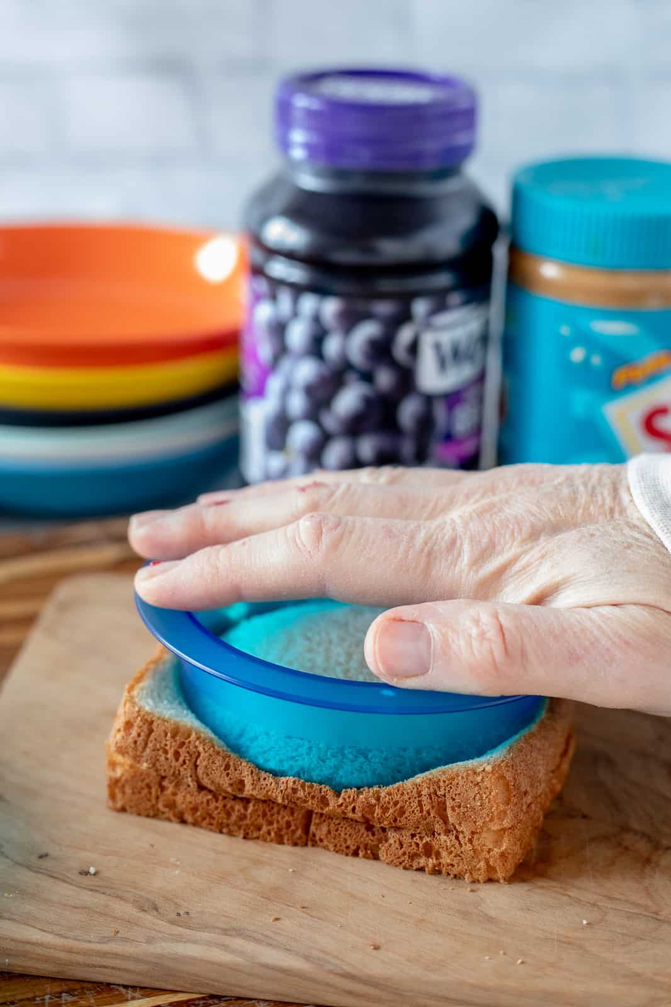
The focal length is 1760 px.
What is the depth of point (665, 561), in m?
0.469
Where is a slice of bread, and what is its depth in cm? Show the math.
Pixel: (325, 818)
Opposite edges: (108, 761), (543, 814)
Size in the image = √((543 - 108)² + (814 - 761)²) = 438 px
Actual size ≈ 11.8 cm
Distance = focal length · actual size / size in the image = 1760 · 11.8 / 438 = 47.4 cm
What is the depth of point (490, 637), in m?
0.439
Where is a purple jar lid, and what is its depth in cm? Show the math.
Pixel: (376, 120)
Opposite edges: (275, 116), (474, 122)
Size in the image = √((474 - 275)² + (122 - 116)²) = 199 px
Actual size ≈ 6.7 cm
Distance = focal length · actual size / size in the image = 1760 · 6.7 / 199 = 59.3 cm
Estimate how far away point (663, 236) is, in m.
0.591
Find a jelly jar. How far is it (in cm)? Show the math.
Pixel: (368, 278)
Opposite edges: (353, 466), (383, 73)
Size in the image = √((383 - 353)² + (466 - 73)²) = 394 px
Actual size ≈ 13.7 cm
Distance = focal length · actual size / size in the image = 1760 · 13.7 / 394 = 61.2 cm
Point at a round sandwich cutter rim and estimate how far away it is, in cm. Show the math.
Pixel: (292, 680)
Opposite edges: (144, 622), (537, 698)
Size in the image = √((537 - 144)² + (698 - 622)²) = 400 px
Actual size ≈ 10.3 cm
Distance = focal length · actual size / size in the image = 1760 · 10.3 / 400 = 45.3 cm
